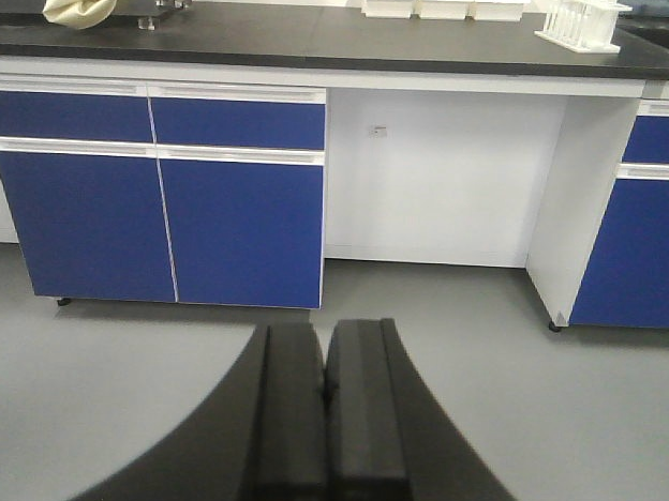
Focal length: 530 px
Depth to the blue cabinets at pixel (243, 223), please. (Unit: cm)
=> ~129.8 cm.
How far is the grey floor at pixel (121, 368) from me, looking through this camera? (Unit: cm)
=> ~129.2 cm.
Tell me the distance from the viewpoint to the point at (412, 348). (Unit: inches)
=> ~55.3 in.
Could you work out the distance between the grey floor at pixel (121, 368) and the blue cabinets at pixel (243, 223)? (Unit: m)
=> ~0.458 m.
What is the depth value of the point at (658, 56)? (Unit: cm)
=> ~116.8 cm.
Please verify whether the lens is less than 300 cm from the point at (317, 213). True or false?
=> True.
